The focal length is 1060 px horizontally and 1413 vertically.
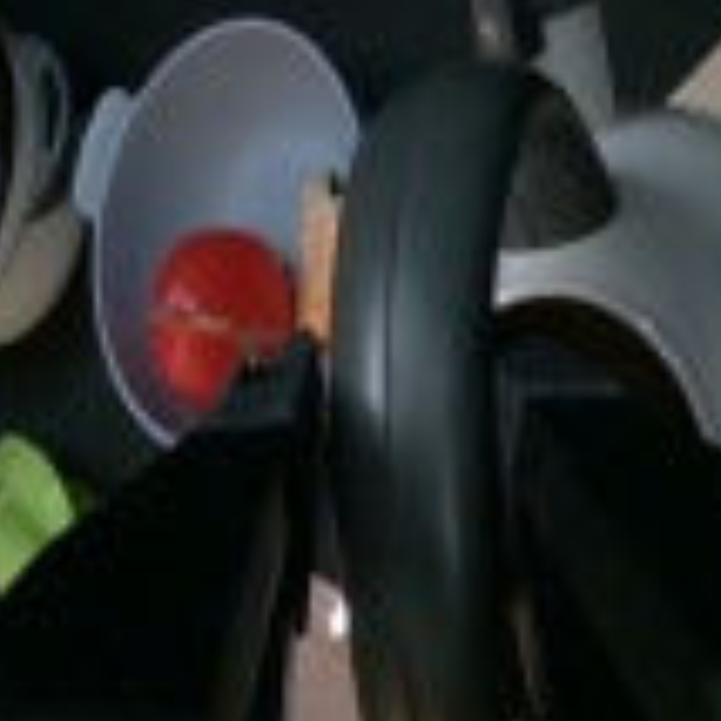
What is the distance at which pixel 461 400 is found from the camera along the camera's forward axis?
0.392 ft

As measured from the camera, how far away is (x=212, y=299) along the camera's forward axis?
394 mm

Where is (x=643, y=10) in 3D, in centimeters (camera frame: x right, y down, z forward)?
(10.0, -9.3, 37.0)

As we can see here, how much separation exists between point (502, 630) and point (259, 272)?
29.0 centimetres

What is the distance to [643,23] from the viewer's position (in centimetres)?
37.0

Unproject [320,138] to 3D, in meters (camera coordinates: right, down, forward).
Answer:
(-0.016, -0.066, 0.413)

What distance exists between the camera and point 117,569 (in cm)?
8.8

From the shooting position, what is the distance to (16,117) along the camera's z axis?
0.44 meters

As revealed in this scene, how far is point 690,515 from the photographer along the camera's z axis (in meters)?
0.09

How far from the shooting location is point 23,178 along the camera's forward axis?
0.45 meters

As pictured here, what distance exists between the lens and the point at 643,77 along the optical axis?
0.37 metres

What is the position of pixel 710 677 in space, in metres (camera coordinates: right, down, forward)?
(0.024, 0.016, 0.076)

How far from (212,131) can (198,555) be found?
0.35 metres

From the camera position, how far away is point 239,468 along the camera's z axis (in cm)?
10.5

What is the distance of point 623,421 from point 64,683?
0.196 feet
